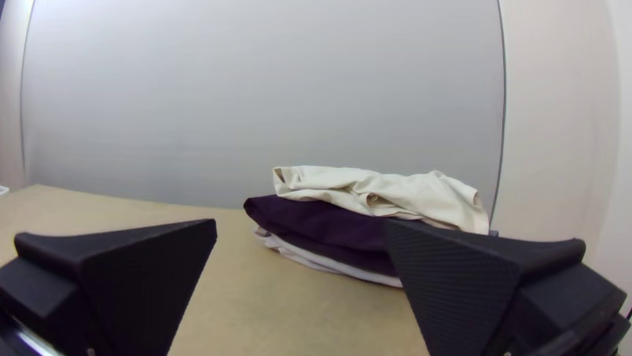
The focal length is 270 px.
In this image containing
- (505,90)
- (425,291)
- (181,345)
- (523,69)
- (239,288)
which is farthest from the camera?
(505,90)

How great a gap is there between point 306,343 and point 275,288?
0.329 ft

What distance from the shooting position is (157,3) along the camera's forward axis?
0.557 metres

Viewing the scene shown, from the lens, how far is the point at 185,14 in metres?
0.573

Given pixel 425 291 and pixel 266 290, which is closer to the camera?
pixel 425 291

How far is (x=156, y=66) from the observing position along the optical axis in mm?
606

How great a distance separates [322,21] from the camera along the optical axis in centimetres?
59.4

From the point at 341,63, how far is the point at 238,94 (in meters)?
0.270

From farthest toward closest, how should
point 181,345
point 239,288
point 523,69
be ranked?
1. point 523,69
2. point 239,288
3. point 181,345

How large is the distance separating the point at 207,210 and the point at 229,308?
32.8 centimetres

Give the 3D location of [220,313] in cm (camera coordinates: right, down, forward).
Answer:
(-10.4, 15.3, 26.2)

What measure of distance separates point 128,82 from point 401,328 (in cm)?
85.2

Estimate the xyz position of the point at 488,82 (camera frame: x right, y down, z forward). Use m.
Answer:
(0.506, -0.264, 0.634)

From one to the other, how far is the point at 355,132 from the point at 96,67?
0.829 m

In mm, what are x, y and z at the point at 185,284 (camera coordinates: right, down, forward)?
(-43, 36, 78)

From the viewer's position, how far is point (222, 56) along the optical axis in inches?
24.02

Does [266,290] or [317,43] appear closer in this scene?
[266,290]

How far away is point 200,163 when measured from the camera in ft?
2.214

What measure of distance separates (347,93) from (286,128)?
0.572 ft

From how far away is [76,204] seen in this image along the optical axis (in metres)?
0.474

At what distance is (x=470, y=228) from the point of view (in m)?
0.293

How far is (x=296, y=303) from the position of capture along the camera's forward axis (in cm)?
29.3

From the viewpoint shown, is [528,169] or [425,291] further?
[528,169]
